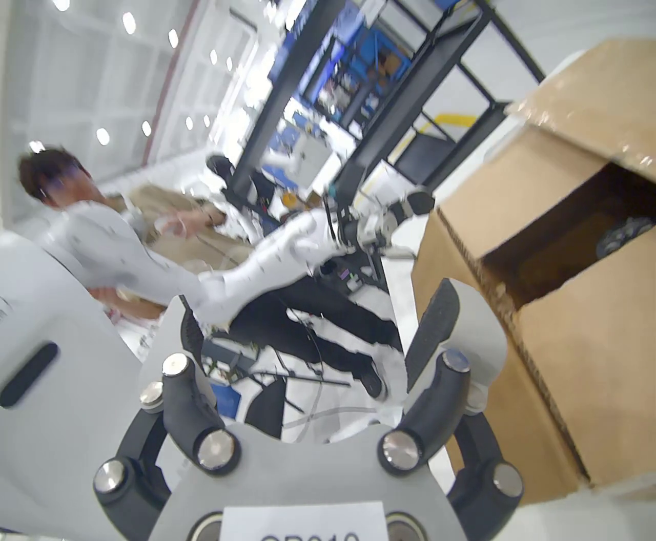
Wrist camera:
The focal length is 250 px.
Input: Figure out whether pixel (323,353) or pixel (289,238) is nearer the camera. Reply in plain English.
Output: Of pixel (289,238) and pixel (323,353), the lower depth value goes to pixel (289,238).
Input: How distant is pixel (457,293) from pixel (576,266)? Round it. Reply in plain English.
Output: The segment joining pixel (576,266) and pixel (457,293) has a length of 31 cm.
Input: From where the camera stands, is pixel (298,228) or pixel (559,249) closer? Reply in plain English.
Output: Between pixel (298,228) and pixel (559,249), the one closer to the camera is pixel (559,249).
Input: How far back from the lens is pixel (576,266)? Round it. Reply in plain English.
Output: From the viewpoint of this photo, pixel (576,266) is 28 cm away.
